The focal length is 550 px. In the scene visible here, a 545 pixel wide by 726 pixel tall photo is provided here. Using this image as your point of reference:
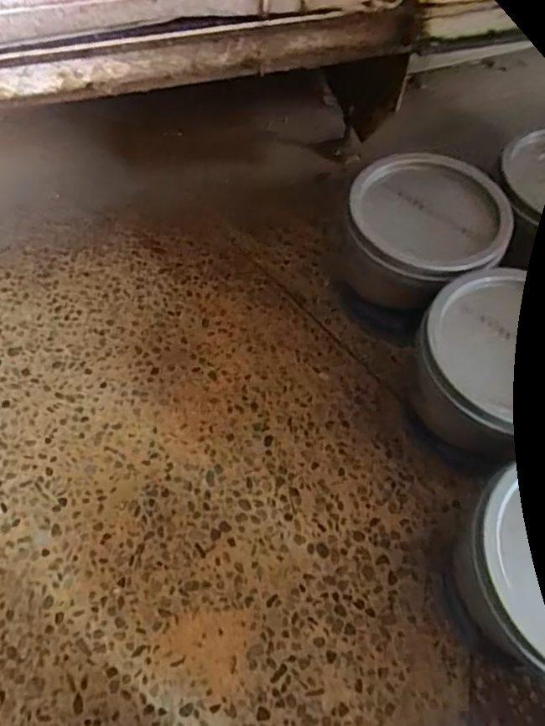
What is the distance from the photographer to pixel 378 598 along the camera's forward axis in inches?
15.01

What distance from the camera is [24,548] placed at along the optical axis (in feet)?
1.287

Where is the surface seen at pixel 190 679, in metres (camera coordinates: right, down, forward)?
(-0.053, 0.204, 0.354)

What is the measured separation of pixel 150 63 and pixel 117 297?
0.642ft

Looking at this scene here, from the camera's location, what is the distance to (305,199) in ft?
1.893

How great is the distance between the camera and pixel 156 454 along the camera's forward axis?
0.430 m

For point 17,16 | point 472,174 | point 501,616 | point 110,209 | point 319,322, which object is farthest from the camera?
point 110,209

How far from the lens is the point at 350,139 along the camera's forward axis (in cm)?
59.1

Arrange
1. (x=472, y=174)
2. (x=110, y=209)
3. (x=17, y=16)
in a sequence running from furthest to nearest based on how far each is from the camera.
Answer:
1. (x=110, y=209)
2. (x=472, y=174)
3. (x=17, y=16)

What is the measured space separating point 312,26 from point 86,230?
27.7cm

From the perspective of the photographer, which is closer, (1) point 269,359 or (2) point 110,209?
(1) point 269,359

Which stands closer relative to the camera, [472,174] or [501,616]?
[501,616]

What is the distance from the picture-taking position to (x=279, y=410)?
1.483ft

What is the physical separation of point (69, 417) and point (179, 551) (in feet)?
0.465

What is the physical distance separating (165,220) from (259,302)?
13.8cm

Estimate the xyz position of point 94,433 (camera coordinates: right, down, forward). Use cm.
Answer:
(-14.2, 5.6, 43.7)

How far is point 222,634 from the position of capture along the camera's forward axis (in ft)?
1.207

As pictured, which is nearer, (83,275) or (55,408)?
(55,408)

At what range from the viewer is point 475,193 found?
42.9 cm

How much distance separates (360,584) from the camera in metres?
0.385

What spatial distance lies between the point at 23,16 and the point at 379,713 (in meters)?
0.508

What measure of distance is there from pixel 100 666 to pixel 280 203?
43.9 cm

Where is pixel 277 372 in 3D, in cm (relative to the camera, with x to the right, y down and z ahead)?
(0.4, 0.8, 46.9)
